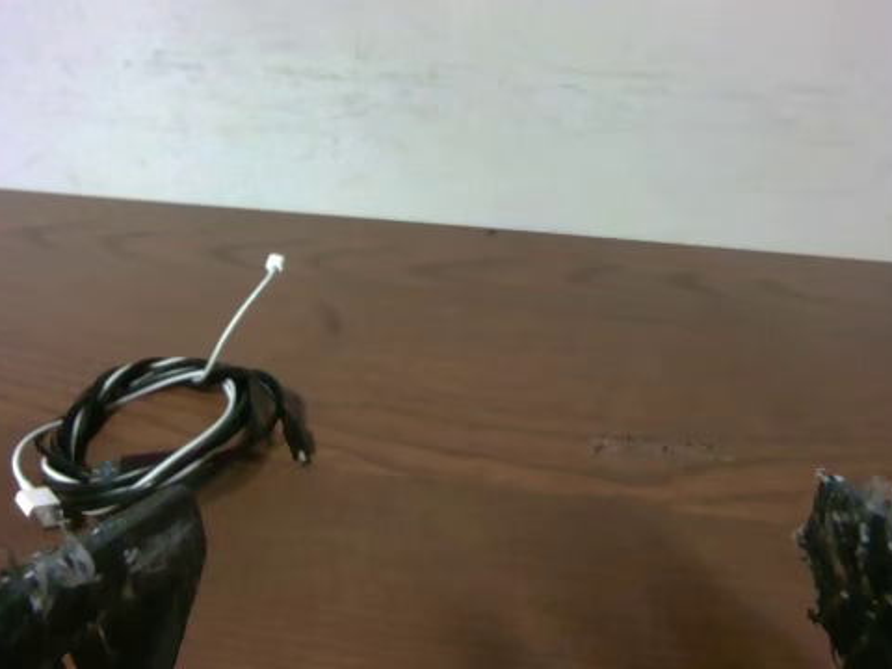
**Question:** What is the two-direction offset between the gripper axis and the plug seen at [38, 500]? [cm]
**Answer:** left by 21.3 cm and down by 11.6 cm

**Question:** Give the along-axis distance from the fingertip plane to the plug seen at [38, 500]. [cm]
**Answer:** 14.7 cm

